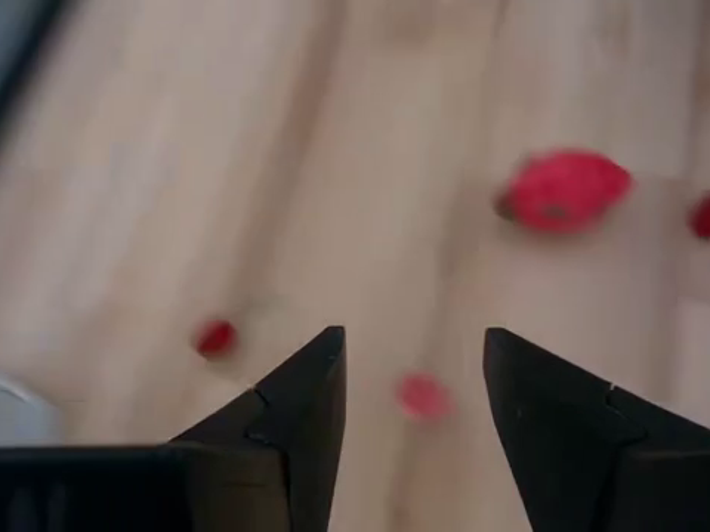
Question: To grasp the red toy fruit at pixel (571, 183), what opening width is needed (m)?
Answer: 0.051 meters

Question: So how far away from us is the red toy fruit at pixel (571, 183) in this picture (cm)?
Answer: 26.1 centimeters

